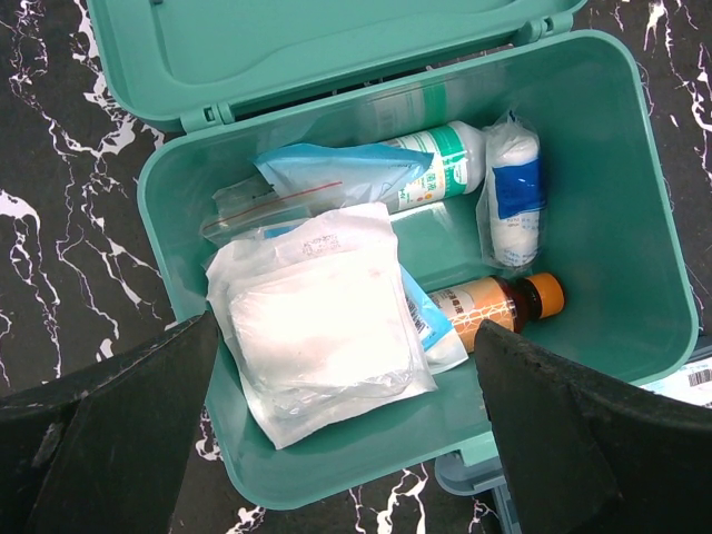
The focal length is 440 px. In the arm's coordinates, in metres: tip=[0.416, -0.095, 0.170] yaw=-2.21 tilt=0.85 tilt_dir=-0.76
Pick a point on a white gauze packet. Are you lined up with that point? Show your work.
White gauze packet: pixel (323, 323)
Going straight down, the gripper lands at: (329, 307)
Error right in the picture ≈ -0.002 m
Error up in the picture ≈ -0.007 m
Picture right, in the arm's axes = (cos(yaw), sin(yaw)) = (cos(-2.21), sin(-2.21)) = (-0.597, -0.803)
Picture up, in the arm's axes = (-sin(yaw), cos(yaw)) = (0.803, -0.597)
Move = error right × picture right + error up × picture up = -0.002 × (-0.597, -0.803) + (-0.007) × (0.803, -0.597) = (-0.004, 0.006) m
Target = tip + move = (0.416, -0.095) + (-0.004, 0.006) = (0.412, -0.089) m
Distance to move = √((-0.004)² + 0.006²) = 0.007 m
Lined up (within 0.02 m)? 0.007 < 0.02, so yes
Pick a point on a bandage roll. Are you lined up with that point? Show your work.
Bandage roll: pixel (514, 195)
Going straight down, the gripper lands at: (329, 307)
Error right in the picture ≈ 0.112 m
Error up in the picture ≈ 0.060 m
Picture right, in the arm's axes = (cos(yaw), sin(yaw)) = (cos(-2.21), sin(-2.21)) = (-0.597, -0.803)
Picture up, in the arm's axes = (-sin(yaw), cos(yaw)) = (0.803, -0.597)
Move = error right × picture right + error up × picture up = 0.112 × (-0.597, -0.803) + 0.060 × (0.803, -0.597) = (-0.019, -0.126) m
Target = tip + move = (0.416, -0.095) + (-0.019, -0.126) = (0.397, -0.221) m
Distance to move = √((-0.019)² + (-0.126)²) = 0.127 m
Lined up (within 0.02 m)? 0.127 ≥ 0.02, so no
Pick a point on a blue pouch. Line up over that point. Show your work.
Blue pouch: pixel (345, 172)
Going straight down, the gripper lands at: (329, 307)
Error right in the picture ≈ 0.009 m
Error up in the picture ≈ 0.065 m
Picture right, in the arm's axes = (cos(yaw), sin(yaw)) = (cos(-2.21), sin(-2.21)) = (-0.597, -0.803)
Picture up, in the arm's axes = (-sin(yaw), cos(yaw)) = (0.803, -0.597)
Move = error right × picture right + error up × picture up = 0.009 × (-0.597, -0.803) + 0.065 × (0.803, -0.597) = (0.047, -0.046) m
Target = tip + move = (0.416, -0.095) + (0.047, -0.046) = (0.463, -0.141) m
Distance to move = √(0.047² + (-0.046)²) = 0.066 m
Lined up before moving (within 0.02 m)? 0.066 ≥ 0.02, so no
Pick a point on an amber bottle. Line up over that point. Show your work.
Amber bottle: pixel (501, 306)
Going straight down, the gripper lands at: (329, 307)
Error right in the picture ≈ 0.109 m
Error up in the picture ≈ -0.006 m
Picture right, in the arm's axes = (cos(yaw), sin(yaw)) = (cos(-2.21), sin(-2.21)) = (-0.597, -0.803)
Picture up, in the arm's axes = (-sin(yaw), cos(yaw)) = (0.803, -0.597)
Move = error right × picture right + error up × picture up = 0.109 × (-0.597, -0.803) + (-0.006) × (0.803, -0.597) = (-0.070, -0.084) m
Target = tip + move = (0.416, -0.095) + (-0.070, -0.084) = (0.346, -0.179) m
Distance to move = √((-0.070)² + (-0.084)²) = 0.109 m
Lined up before moving (within 0.02 m)? 0.109 ≥ 0.02, so no
